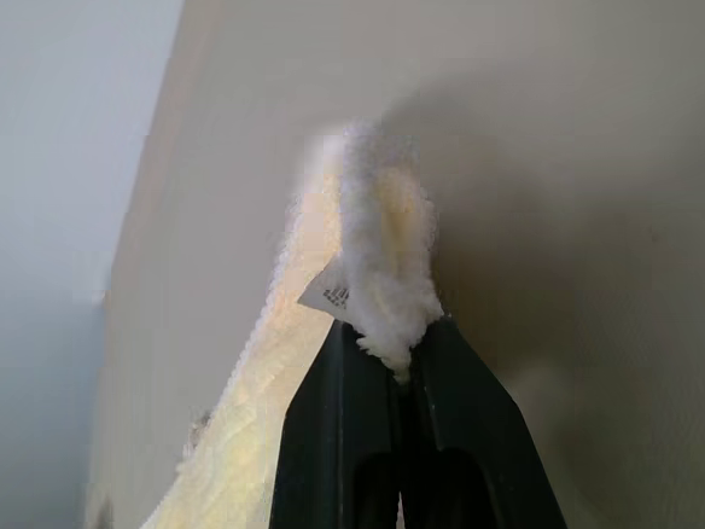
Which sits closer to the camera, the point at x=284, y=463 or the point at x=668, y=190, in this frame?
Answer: The point at x=284, y=463.
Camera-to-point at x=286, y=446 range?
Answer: 6.1 cm.
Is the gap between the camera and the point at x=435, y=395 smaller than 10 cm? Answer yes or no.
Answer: Yes.
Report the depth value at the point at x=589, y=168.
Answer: 9.1 cm.
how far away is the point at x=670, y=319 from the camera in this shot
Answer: 7.7 cm.
